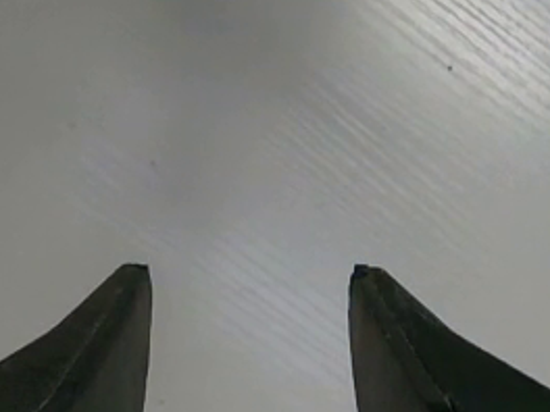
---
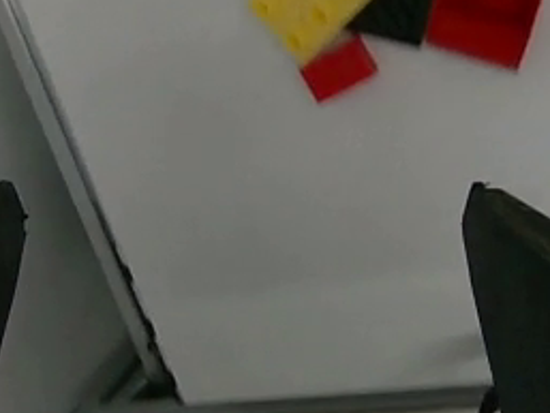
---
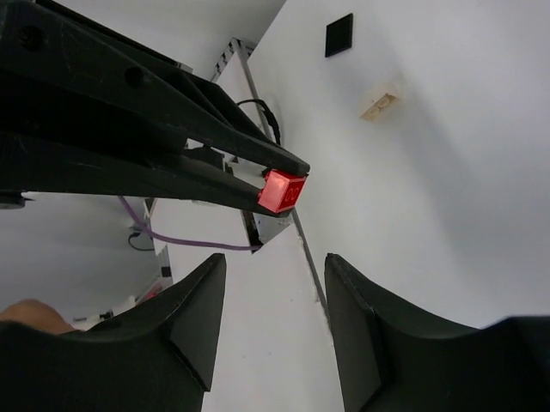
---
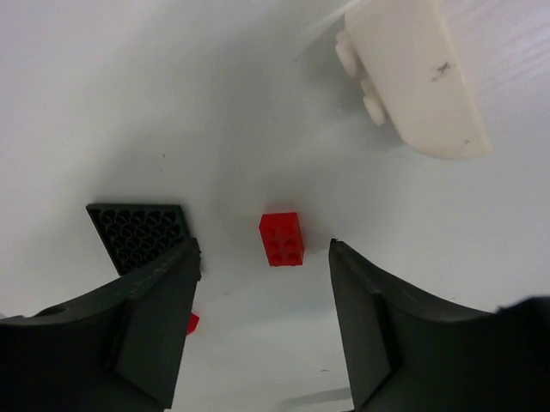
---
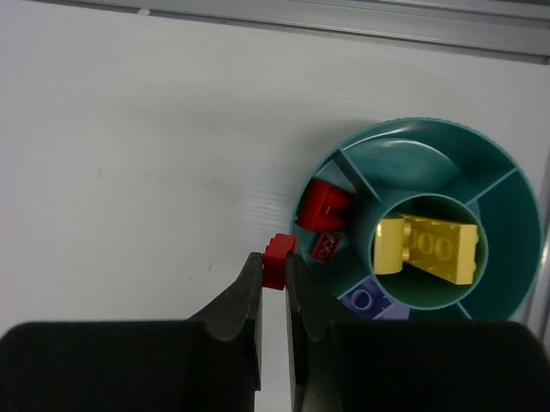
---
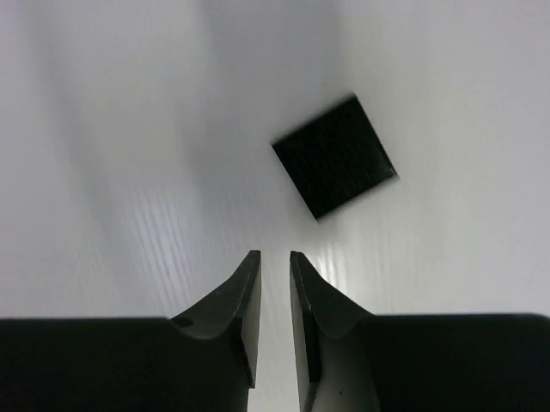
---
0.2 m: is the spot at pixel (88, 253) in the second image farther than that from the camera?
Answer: Yes
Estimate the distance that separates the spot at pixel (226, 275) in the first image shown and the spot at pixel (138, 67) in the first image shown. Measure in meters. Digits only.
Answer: 0.084
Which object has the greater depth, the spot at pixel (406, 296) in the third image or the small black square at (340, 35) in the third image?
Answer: small black square at (340, 35) in the third image
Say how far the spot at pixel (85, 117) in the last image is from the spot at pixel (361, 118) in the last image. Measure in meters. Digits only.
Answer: 0.138
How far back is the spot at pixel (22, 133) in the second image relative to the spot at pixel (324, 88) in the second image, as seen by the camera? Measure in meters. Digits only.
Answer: 0.150
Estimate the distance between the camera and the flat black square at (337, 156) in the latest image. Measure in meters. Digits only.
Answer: 0.170
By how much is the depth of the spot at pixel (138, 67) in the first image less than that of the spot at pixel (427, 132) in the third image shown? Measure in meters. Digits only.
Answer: 0.106
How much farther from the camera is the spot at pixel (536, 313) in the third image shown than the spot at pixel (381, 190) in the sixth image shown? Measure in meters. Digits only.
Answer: 0.117
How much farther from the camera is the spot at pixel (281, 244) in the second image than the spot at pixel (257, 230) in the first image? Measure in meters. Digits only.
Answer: 0.050
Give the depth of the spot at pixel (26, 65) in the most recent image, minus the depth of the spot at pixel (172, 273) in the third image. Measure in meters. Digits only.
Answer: -0.739
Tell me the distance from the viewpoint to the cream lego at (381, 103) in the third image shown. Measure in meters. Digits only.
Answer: 0.404
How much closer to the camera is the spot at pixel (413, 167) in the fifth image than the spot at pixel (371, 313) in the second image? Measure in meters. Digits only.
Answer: 0.083
